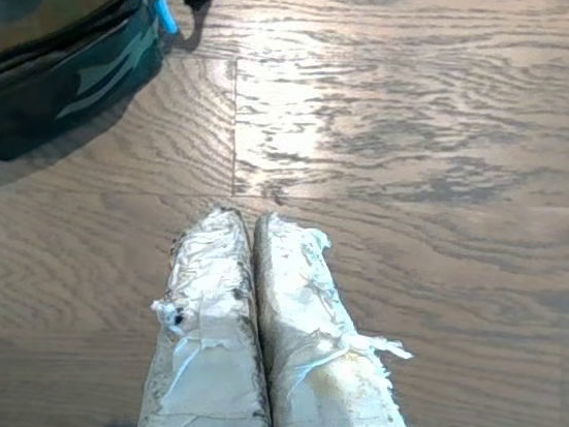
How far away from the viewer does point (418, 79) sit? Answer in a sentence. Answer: The distance between the camera and point (418, 79) comes out to 0.659 m.
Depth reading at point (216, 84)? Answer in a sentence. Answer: The distance between the lens and point (216, 84) is 0.634 m.
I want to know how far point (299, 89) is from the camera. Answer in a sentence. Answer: From the look of it, point (299, 89) is 0.644 m from the camera.
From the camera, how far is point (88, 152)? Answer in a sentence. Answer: Looking through the camera, point (88, 152) is about 0.613 m away.
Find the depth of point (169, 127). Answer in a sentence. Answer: From the look of it, point (169, 127) is 0.625 m from the camera.
